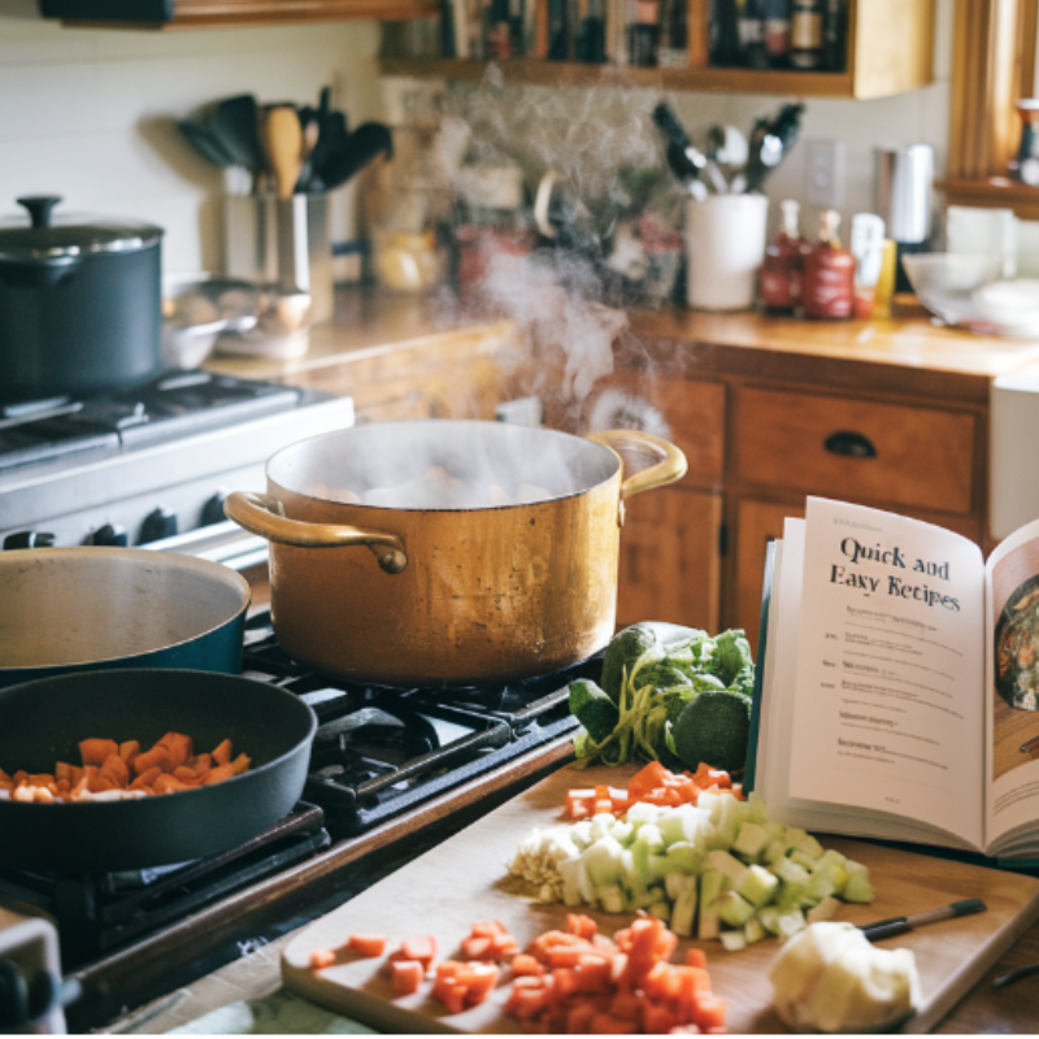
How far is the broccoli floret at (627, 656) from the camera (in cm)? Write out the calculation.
Endpoints: (645, 625), (603, 690)
True span ≈ 6.6 cm
Apparent span = √((645 − 603)² + (690 − 625)²) = 77 px
Focal length ≈ 1560 px
Depth = focal length × true span ÷ apparent span = 1560 × 6.6 ÷ 77 = 133.7 cm
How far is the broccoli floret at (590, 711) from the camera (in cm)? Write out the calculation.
Endpoints: (572, 681), (611, 732)
True span ≈ 5.3 cm
Apparent span = √((611 − 572)² + (732 − 681)²) = 64 px
Depth = focal length × true span ÷ apparent span = 1560 × 5.3 ÷ 64 = 129.2 cm
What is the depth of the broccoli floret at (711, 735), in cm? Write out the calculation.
Endpoints: (718, 690), (718, 769)
True span ≈ 6.4 cm
Apparent span = 769 − 690 = 79 px
Depth = focal length × true span ÷ apparent span = 1560 × 6.4 ÷ 79 = 126.4 cm
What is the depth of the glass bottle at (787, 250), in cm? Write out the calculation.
Endpoints: (793, 199), (775, 314)
True span ≈ 25.5 cm
Apparent span = √((793 − 775)² + (314 − 199)²) = 116 px
Depth = focal length × true span ÷ apparent span = 1560 × 25.5 ÷ 116 = 342.9 cm
